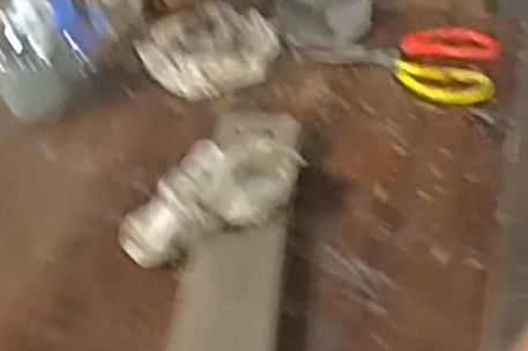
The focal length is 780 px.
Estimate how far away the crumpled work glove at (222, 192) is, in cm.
68.5
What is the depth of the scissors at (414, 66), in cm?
87.5
